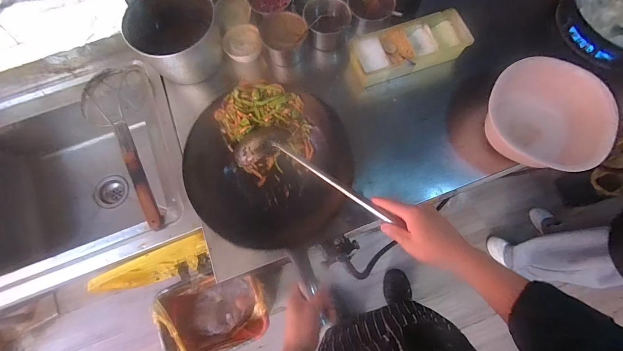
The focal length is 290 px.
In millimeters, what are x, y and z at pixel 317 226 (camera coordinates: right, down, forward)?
(14, 119, 675)

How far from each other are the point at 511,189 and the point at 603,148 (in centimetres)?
87.1

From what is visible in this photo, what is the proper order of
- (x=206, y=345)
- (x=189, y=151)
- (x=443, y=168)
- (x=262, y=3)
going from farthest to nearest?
(x=206, y=345) → (x=262, y=3) → (x=443, y=168) → (x=189, y=151)

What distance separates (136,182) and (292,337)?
566mm

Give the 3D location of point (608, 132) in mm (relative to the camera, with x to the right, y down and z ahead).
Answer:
(660, -95, 642)

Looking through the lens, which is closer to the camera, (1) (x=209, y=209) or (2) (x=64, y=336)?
(1) (x=209, y=209)

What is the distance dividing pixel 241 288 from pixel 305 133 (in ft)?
2.487

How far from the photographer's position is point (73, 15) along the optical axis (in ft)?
2.358

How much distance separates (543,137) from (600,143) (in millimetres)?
105

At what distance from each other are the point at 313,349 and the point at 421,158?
1.632 feet

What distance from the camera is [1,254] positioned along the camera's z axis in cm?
91.5

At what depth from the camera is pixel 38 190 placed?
3.334 feet

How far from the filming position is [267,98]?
637 mm

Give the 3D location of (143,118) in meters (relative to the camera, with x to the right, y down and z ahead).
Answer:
(-0.455, -0.155, 0.781)

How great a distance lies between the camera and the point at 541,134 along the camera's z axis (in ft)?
2.416

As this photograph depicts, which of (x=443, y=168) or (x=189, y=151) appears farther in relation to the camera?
(x=443, y=168)

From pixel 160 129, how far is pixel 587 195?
1.921m

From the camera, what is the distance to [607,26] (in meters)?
0.797

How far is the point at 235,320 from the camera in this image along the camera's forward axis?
42.74 inches

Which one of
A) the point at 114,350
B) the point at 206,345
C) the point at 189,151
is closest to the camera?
the point at 189,151

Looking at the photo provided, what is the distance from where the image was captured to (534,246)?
1.196 metres

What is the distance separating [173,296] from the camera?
1.015 m

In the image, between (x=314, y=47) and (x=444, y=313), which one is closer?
(x=314, y=47)
